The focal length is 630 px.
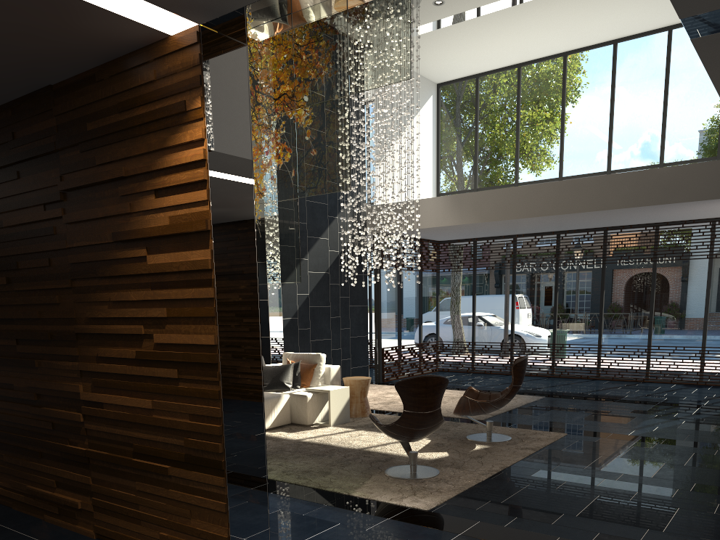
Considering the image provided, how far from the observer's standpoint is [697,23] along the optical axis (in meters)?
3.39

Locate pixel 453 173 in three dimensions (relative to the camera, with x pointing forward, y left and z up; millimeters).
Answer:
(13857, -1952, 1918)

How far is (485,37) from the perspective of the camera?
11919mm

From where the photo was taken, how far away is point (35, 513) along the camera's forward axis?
4310 mm

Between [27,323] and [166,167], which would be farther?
[27,323]

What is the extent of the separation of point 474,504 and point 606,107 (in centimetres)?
960

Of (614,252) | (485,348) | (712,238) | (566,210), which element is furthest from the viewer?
(485,348)

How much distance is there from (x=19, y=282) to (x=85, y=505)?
5.17 ft

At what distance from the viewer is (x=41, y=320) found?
4180 mm

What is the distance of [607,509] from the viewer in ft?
14.0

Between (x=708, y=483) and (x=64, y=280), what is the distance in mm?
5079

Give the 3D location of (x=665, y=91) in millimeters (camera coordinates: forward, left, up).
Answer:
(11574, -5136, 2906)

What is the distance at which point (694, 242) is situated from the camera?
1110 cm

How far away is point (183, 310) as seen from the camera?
3322 mm

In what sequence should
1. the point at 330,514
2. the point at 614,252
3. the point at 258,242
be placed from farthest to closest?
1. the point at 614,252
2. the point at 258,242
3. the point at 330,514

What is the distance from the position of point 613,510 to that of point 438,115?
10952mm

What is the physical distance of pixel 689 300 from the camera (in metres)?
11.1

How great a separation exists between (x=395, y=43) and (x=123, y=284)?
2122 mm

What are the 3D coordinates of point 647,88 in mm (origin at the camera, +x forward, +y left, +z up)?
(11773, -4911, 2990)

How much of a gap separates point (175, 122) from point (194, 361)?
3.87 feet

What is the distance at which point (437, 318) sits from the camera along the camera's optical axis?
13.9 meters

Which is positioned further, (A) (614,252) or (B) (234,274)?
(A) (614,252)

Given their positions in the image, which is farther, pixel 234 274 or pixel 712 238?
pixel 712 238
